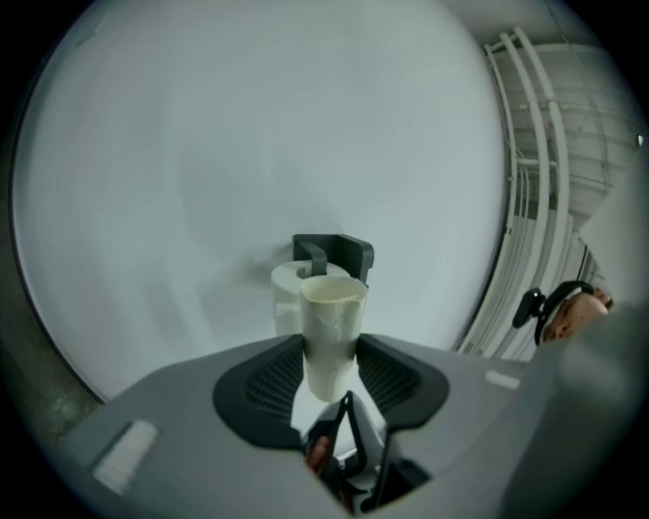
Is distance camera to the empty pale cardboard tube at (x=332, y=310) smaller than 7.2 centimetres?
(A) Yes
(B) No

B

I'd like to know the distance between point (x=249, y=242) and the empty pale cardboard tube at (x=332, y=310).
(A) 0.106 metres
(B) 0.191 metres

B

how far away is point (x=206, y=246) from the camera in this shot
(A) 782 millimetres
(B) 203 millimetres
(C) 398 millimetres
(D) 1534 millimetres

B

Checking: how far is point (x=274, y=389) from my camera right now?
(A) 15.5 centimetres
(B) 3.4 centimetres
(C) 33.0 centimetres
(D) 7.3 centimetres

D

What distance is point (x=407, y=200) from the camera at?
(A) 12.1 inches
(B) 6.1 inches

A

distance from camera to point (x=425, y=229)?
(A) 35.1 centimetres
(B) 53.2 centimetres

A

